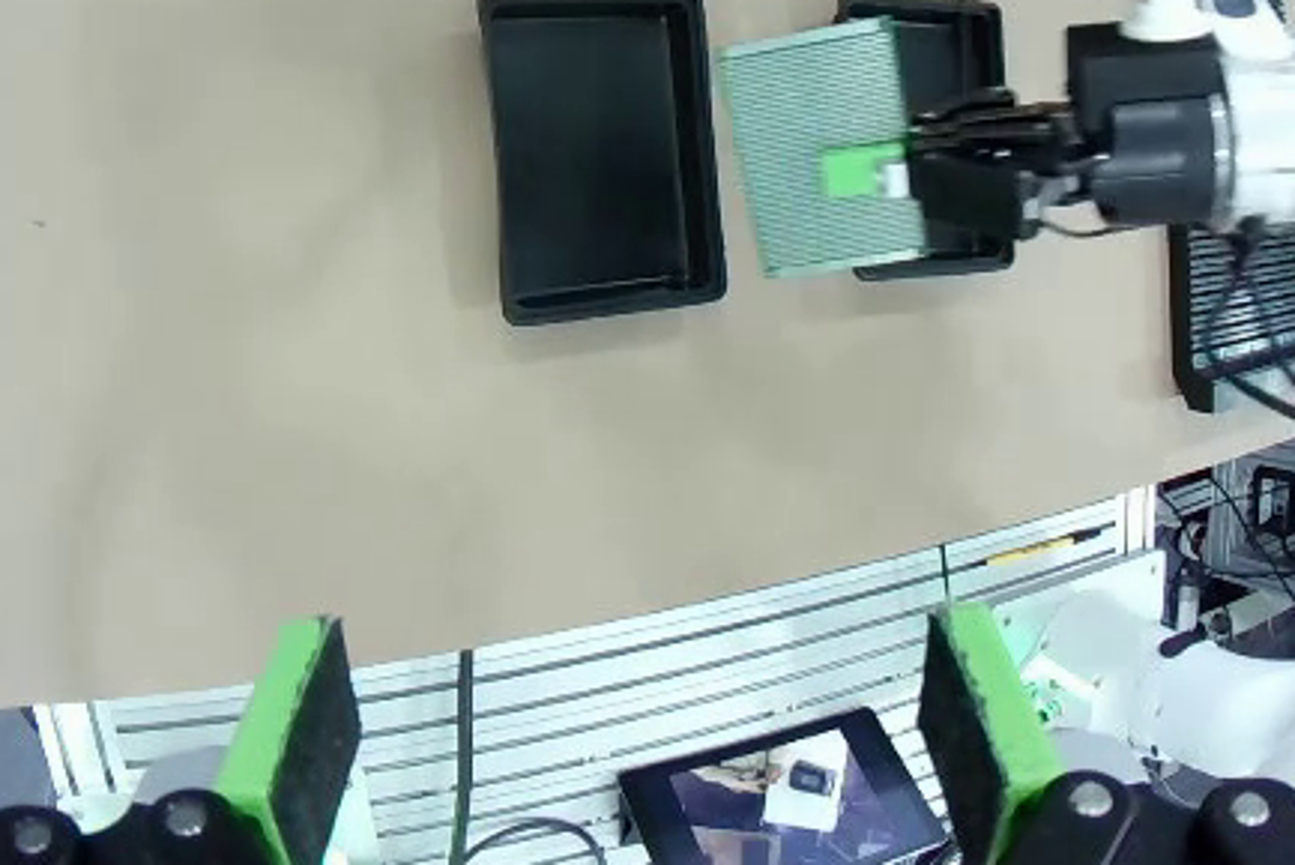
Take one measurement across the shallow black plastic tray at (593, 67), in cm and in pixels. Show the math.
Actual size ~ 12.8 cm
Opposite edges: (499, 157), (713, 141)
Size in pixels = sqrt((713 - 499)**2 + (157 - 141)**2) = 215 px
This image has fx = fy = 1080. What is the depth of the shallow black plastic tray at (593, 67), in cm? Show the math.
Distance from the camera = focal length * actual size / size in pixels = 1080 * 12.8 / 215 = 64.3 cm
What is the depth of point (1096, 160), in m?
0.426
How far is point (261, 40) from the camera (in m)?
0.560
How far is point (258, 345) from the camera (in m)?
0.571
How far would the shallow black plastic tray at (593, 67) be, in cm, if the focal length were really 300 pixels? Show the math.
Distance from the camera = focal length * actual size / size in pixels = 300 * 12.8 / 215 = 17.9 cm
